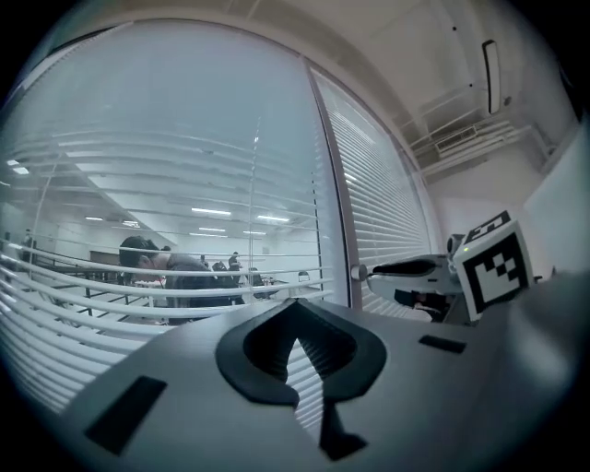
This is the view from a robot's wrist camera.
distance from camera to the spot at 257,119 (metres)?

I'd say 0.206 metres.

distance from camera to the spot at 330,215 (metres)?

I'd say 0.243 metres.

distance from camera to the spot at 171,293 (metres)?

I'd say 0.109 metres.

